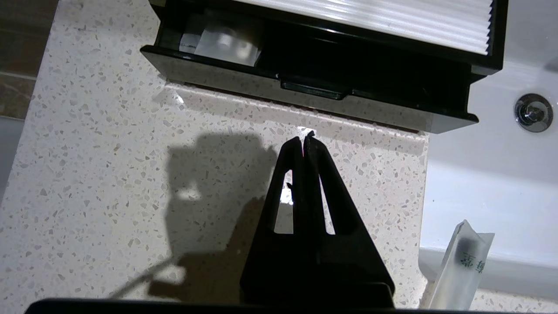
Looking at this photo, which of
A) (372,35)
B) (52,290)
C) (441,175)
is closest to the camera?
(372,35)

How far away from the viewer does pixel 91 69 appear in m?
0.220

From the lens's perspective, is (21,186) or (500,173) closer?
(21,186)

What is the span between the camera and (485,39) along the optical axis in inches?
6.78

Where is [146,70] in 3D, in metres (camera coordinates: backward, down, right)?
(-0.223, -0.071, -0.106)

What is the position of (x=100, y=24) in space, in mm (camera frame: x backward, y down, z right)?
(-224, -108, -143)

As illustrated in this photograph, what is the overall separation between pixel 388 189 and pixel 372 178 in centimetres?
1.5

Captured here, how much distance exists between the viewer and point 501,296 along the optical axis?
222mm

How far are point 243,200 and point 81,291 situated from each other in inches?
5.19

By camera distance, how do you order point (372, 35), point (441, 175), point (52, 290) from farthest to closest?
point (441, 175)
point (52, 290)
point (372, 35)

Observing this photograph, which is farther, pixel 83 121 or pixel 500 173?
pixel 500 173

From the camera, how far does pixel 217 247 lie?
8.33 inches

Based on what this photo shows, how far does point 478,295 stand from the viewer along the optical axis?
22.1 centimetres

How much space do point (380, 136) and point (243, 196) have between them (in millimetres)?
120

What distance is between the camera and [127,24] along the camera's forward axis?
226mm

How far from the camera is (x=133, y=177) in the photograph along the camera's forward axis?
21.3 cm

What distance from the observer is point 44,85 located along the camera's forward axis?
21.6 centimetres

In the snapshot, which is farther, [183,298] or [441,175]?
[441,175]

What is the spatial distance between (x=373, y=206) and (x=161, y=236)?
162 mm

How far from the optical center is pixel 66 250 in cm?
20.5

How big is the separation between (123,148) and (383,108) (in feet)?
0.627

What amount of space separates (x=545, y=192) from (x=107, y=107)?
0.516 m

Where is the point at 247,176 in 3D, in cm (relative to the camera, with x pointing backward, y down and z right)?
(-21.9, 1.2, -2.5)
